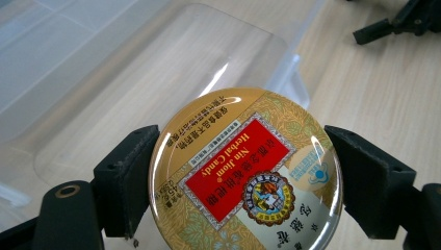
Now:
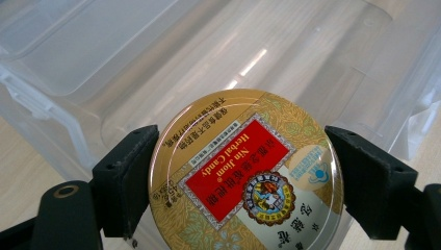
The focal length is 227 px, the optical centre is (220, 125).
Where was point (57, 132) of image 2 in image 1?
out of view
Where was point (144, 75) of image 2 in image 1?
[76, 109]
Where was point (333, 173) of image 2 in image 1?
moved
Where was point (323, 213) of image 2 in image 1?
moved
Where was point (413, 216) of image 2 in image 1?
on the gripper
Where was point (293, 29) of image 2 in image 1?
[210, 59]
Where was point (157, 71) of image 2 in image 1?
[89, 104]
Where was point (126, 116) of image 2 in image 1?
[58, 147]
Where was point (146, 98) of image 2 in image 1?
[78, 129]
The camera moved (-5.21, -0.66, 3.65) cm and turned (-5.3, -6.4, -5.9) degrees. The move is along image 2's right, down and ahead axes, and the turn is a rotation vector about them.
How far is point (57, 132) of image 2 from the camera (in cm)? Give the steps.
In image 1: out of view, so can't triangulate
Estimated depth ≈ 21.0 cm
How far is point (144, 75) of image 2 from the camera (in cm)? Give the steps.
In image 1: (76, 109)
Lens distortion: small
Corrected for the turn = (76, 109) rotated by (5.3, 6.4, 5.9) degrees = (111, 77)
Parallax in x = 111 - 144 = -33 px
Pixels from centre = 111 - 220 = -109 px
Depth = (focal length × move right - pixels from centre × move ahead) / parallax = (227 × (-5.21) - (-109) × 3.65) / (-33) = (-1182.67 - (-397.85)) / (-33) = -784.82 / (-33) = 23.8 cm
